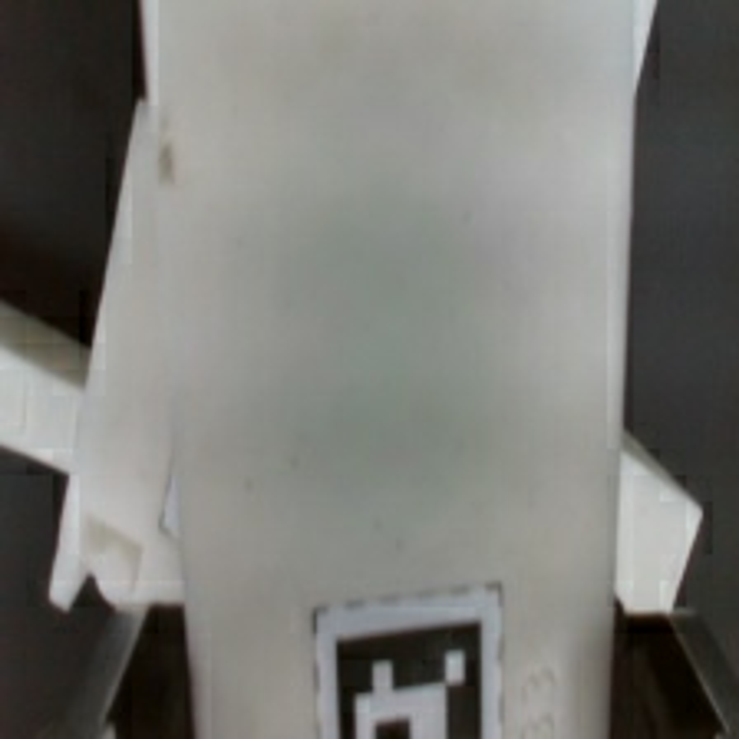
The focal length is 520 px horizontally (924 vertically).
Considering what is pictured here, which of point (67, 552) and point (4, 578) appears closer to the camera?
point (67, 552)

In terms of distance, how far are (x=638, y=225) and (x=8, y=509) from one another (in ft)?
0.953

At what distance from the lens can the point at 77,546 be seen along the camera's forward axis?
0.109m

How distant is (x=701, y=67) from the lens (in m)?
0.230

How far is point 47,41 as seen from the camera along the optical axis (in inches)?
8.35

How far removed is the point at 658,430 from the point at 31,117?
289 mm

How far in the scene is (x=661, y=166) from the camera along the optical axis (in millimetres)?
234

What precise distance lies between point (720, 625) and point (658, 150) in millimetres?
143

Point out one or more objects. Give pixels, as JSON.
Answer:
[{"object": "block", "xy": [397, 331]}]

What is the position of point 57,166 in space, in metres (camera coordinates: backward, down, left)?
(-0.218, -0.046, 0.132)

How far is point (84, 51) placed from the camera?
0.214 meters

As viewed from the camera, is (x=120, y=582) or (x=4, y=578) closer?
(x=120, y=582)

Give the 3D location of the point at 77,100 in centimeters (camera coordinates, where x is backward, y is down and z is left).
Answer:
(-21.6, -6.1, 12.3)

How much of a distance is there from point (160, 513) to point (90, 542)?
1.5cm

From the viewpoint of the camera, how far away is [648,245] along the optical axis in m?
0.238

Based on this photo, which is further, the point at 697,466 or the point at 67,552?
the point at 697,466

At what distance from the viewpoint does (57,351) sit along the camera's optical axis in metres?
0.215

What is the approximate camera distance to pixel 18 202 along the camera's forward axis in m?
0.218
